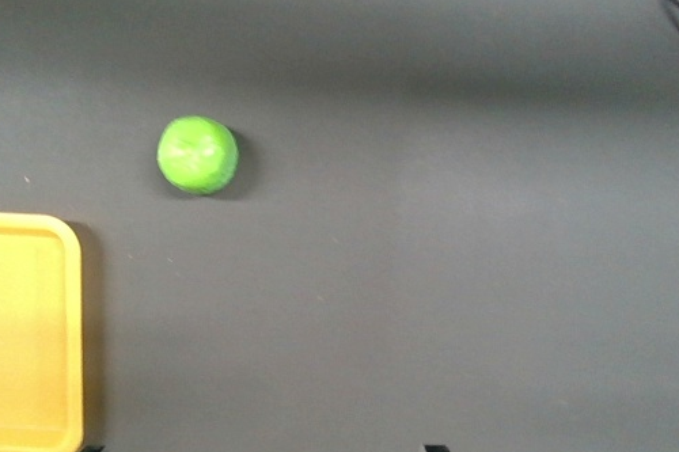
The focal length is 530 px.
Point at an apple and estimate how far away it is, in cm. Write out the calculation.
Location: (198, 155)
Edges: (159, 142), (237, 168)
Size in the image = √((237 - 159)² + (168 - 142)²) = 82 px
True size ≈ 7.8 cm
Distance = focal length · true size / size in the image = 530 · 7.8 / 82 = 50.4 cm
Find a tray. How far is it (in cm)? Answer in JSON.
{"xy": [56, 440], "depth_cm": 56.9}
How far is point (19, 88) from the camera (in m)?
0.54
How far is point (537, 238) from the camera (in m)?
0.55
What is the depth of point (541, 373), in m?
0.57
